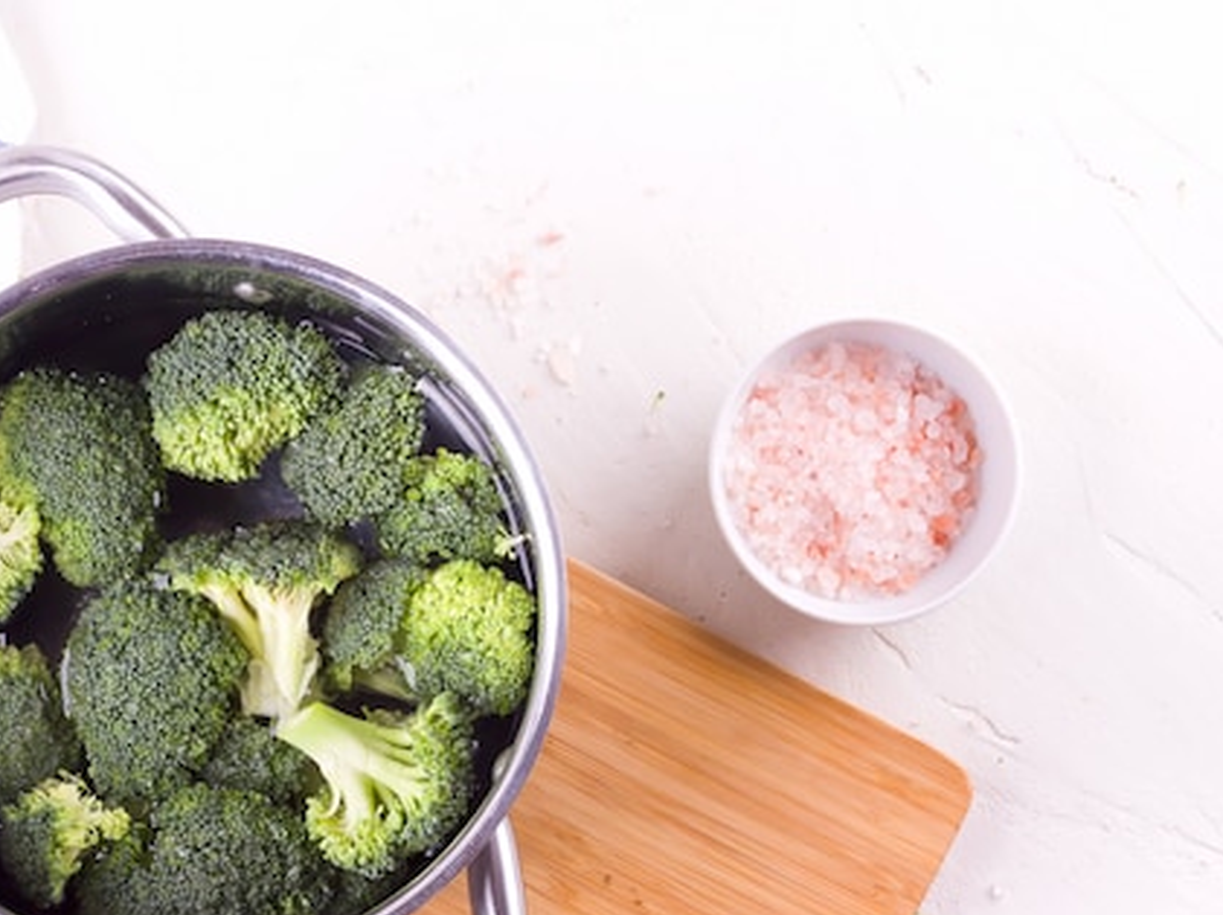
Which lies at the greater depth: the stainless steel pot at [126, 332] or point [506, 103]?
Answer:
It's point [506, 103].
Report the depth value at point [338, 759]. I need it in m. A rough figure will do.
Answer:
Somewhere near 0.62 meters.
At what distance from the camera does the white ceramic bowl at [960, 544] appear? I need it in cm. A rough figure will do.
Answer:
Close to 70 centimeters.
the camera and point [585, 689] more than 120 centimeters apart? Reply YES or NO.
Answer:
NO
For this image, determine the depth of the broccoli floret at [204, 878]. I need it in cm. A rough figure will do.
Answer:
Around 61 centimeters.
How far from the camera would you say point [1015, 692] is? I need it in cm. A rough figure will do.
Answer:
It's 74 centimeters away.
